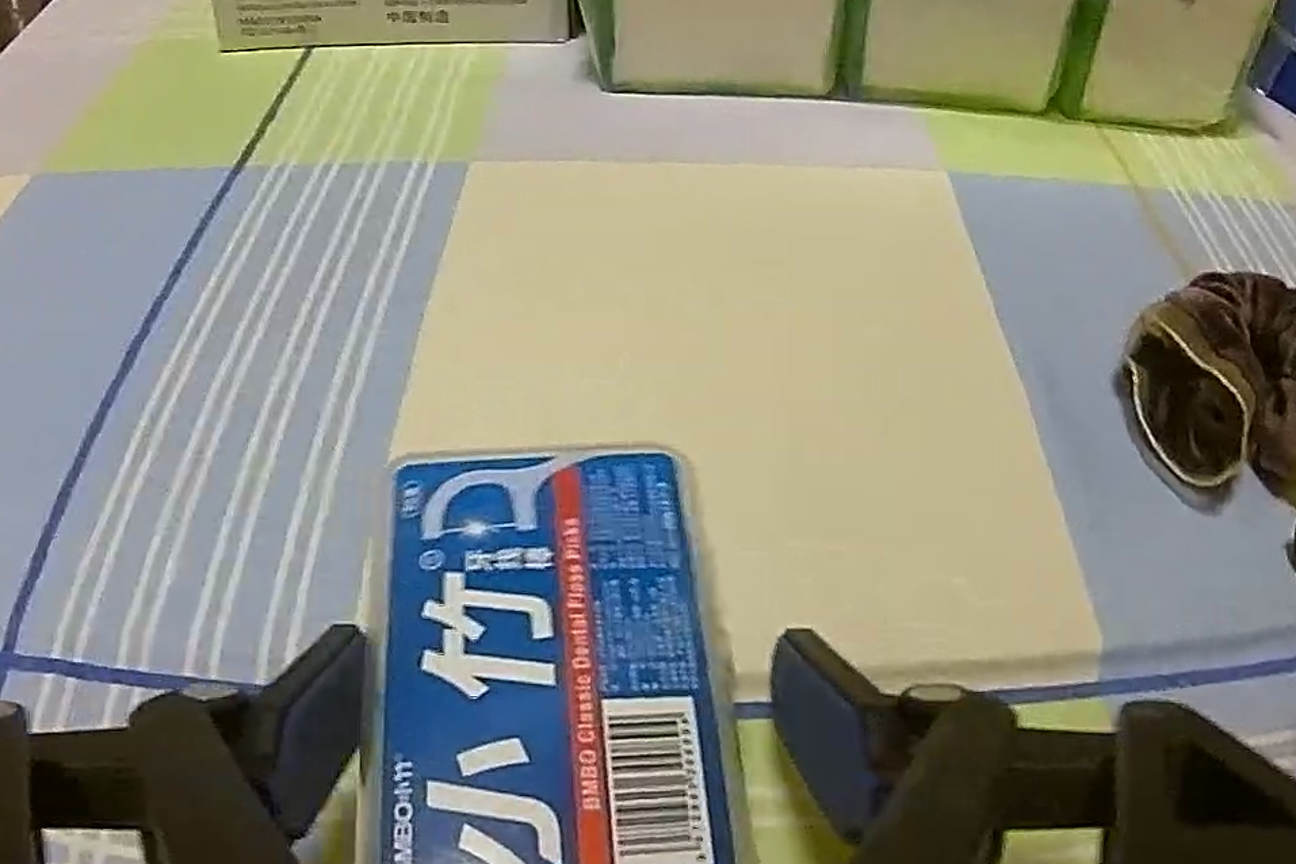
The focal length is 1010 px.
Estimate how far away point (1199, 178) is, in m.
0.30
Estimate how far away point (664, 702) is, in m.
0.14
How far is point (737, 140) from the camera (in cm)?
30.3
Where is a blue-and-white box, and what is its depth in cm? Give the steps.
Position in the image: (551, 748)
Edge pixels: (379, 683), (715, 683)
Apparent span = 715 − 379 = 336 px
Actual span ≈ 4.9 cm
Depth = focal length × actual span / apparent span = 1010 × 4.9 / 336 = 14.7 cm
